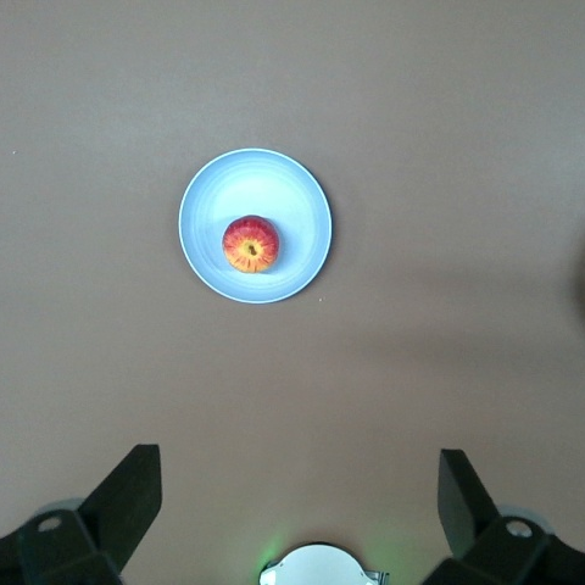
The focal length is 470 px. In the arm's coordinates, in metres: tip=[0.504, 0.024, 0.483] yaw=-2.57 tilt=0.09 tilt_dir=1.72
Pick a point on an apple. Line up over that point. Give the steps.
Apple: at (251, 243)
Where the gripper would land: (336, 281)
Error right in the picture ≈ -0.100 m
Error up in the picture ≈ 0.059 m
Picture right, in the arm's axes = (cos(yaw), sin(yaw)) = (cos(-2.57), sin(-2.57)) = (-0.841, -0.541)
Picture up, in the arm's axes = (-sin(yaw), cos(yaw)) = (0.541, -0.841)
Move = error right · picture right + error up · picture up = -0.100 · (-0.841, -0.541) + 0.059 · (0.541, -0.841) = (0.116, 0.004) m
New position = tip + move = (0.504, 0.024) + (0.116, 0.004) = (0.620, 0.028) m
Distance to move = √(0.116² + 0.004²) = 0.116 m
Lined up before moving (within 0.02 m)? 0.116 ≥ 0.02, so no
